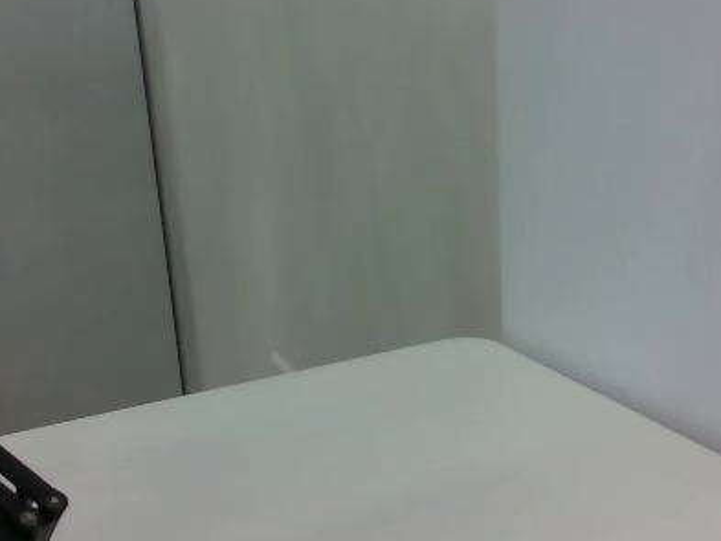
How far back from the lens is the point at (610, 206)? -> About 0.67 meters
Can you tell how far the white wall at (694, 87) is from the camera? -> About 0.59 meters
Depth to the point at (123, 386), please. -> About 2.29 meters
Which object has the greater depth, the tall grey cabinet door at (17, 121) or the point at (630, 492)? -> The tall grey cabinet door at (17, 121)
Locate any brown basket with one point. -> Not found
